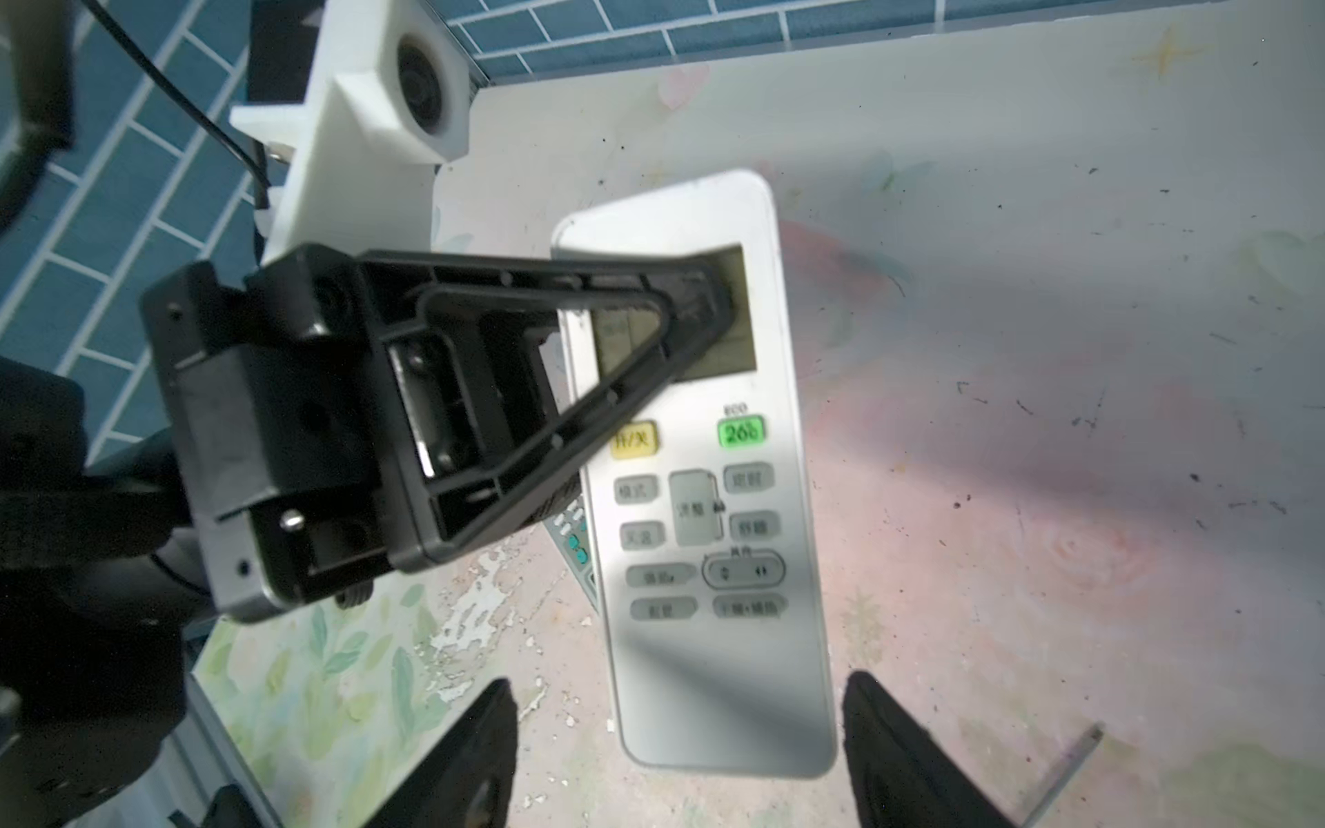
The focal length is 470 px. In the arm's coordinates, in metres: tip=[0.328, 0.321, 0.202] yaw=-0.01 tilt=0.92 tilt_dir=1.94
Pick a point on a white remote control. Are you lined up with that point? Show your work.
White remote control: pixel (710, 646)
Spot straight below the gripper: (696, 692)
Error right in the picture ≈ 0.005 m
Error up in the picture ≈ 0.009 m
Picture right, in the arm's axes = (cos(yaw), sin(yaw)) = (cos(-0.01), sin(-0.01)) = (1.000, -0.010)
Picture up, in the arm's axes = (-sin(yaw), cos(yaw)) = (0.010, 1.000)
Move = error right · picture right + error up · picture up = 0.005 · (1.000, -0.010) + 0.009 · (0.010, 1.000) = (0.005, 0.009) m
Goal = tip + move = (0.328, 0.321) + (0.005, 0.009) = (0.333, 0.330) m
Length of the move = √(0.005² + 0.009²) = 0.010 m
Lined up (within 0.02 m)? 0.010 < 0.02, so yes
